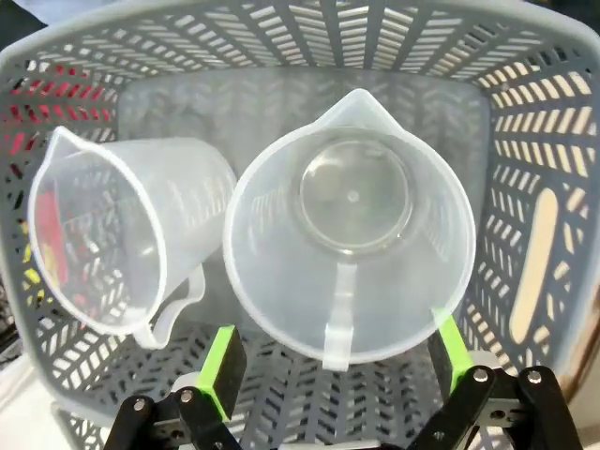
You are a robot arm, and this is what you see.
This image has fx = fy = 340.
[request] closer to camera: pixel <80, 219> or pixel <45, 183>?
[reply] Pixel <45, 183>
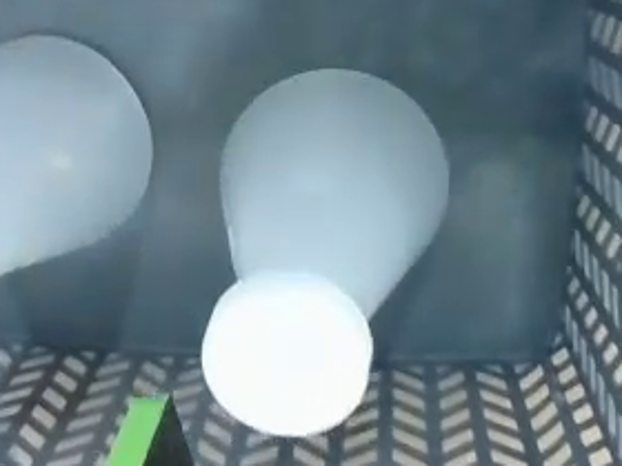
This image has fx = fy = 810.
[request] closer to camera: pixel <107, 92> or pixel <7, 362>?
[reply] Pixel <107, 92>
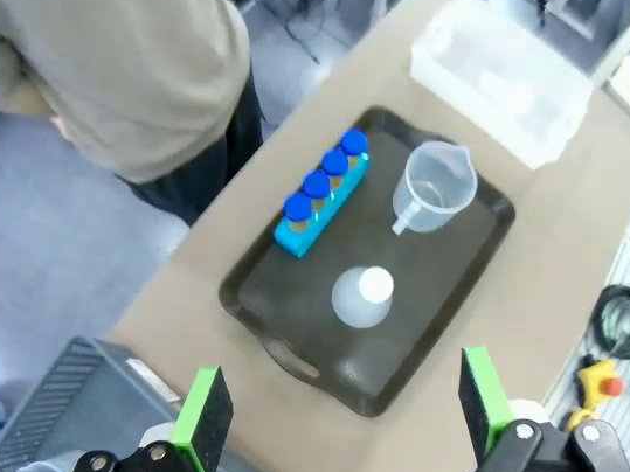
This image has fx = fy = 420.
[request] closer to camera: pixel <254, 295> or pixel <20, 340>?
[reply] Pixel <254, 295>
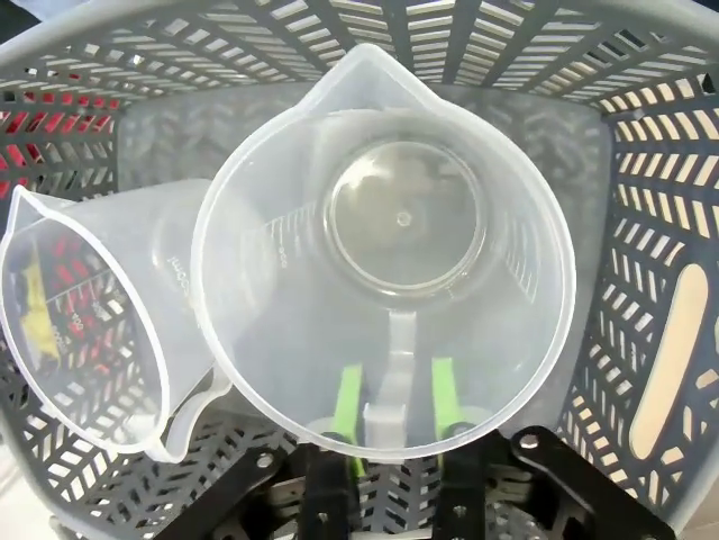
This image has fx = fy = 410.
[request] closer to camera: pixel <340, 52> or pixel <435, 278>?
[reply] Pixel <340, 52>
